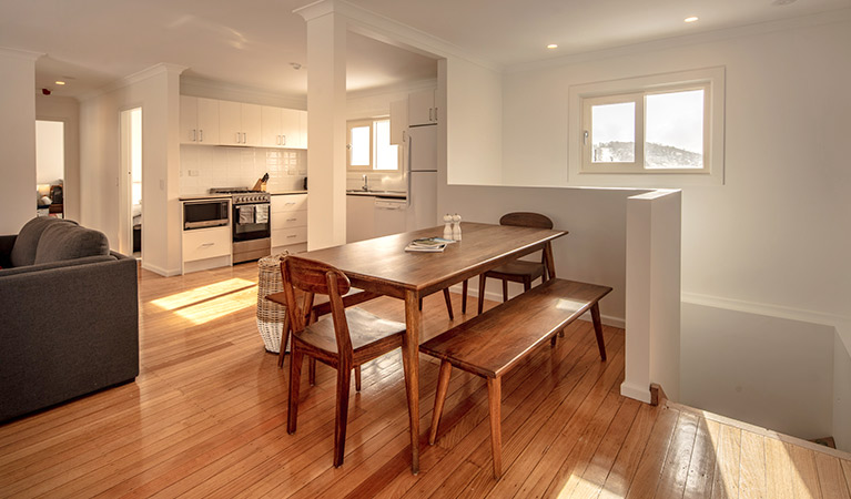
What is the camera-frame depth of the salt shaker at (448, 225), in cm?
296.1
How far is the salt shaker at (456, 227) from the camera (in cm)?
295.1
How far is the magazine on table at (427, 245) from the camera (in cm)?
260.0
